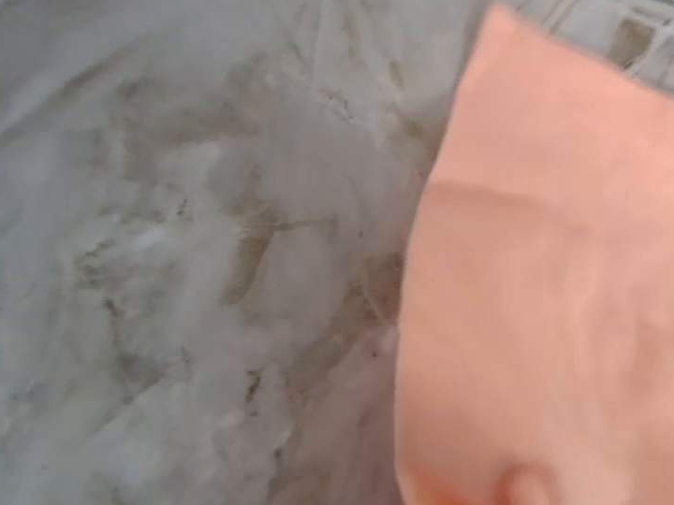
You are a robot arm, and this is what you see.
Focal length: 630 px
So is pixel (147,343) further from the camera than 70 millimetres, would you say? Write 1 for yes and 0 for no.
1
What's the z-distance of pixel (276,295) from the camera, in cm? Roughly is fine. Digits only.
17
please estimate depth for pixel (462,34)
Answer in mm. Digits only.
192
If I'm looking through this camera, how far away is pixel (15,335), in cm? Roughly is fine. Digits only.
17
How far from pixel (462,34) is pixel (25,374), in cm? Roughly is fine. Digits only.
14
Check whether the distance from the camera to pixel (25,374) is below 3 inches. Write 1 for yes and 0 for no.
0
